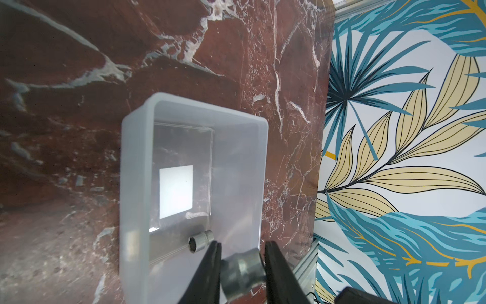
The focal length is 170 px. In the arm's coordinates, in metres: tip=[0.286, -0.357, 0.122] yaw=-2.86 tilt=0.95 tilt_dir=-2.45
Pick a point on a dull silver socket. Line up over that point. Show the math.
Dull silver socket: at (243, 271)
Where the gripper would land: (156, 200)
Offset right in the image ≈ -0.013 m, ignoring height (the point only appears right of the landing spot because of the viewpoint)
Offset up in the image ≈ -0.001 m
Image right, in the arm's axes = (cos(yaw), sin(yaw)) = (cos(-2.86), sin(-2.86)) = (-0.961, -0.278)
Image up, in the arm's axes = (-sin(yaw), cos(yaw)) = (0.278, -0.961)
Move = offset right × image right + offset up × image up = -0.013 × (-0.961, -0.278) + (-0.001) × (0.278, -0.961) = (0.012, 0.005) m
Target = tip + move = (0.286, -0.357) + (0.012, 0.005) = (0.298, -0.352) m
Length of the move = √(0.012² + 0.005²) = 0.013 m
Lined up already (within 0.02 m)? 0.013 < 0.02, so yes
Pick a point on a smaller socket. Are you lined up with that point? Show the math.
Smaller socket: at (201, 240)
Where the gripper would land: (156, 200)
Offset right in the image ≈ 0.036 m
Offset up in the image ≈ -0.051 m
Image right, in the arm's axes = (cos(yaw), sin(yaw)) = (cos(-2.86), sin(-2.86)) = (-0.961, -0.278)
Image up, in the arm's axes = (-sin(yaw), cos(yaw)) = (0.278, -0.961)
Move = offset right × image right + offset up × image up = 0.036 × (-0.961, -0.278) + (-0.051) × (0.278, -0.961) = (-0.049, 0.039) m
Target = tip + move = (0.286, -0.357) + (-0.049, 0.039) = (0.237, -0.318) m
Length of the move = √((-0.049)² + 0.039²) = 0.063 m
Lined up (within 0.02 m)? 0.063 ≥ 0.02, so no
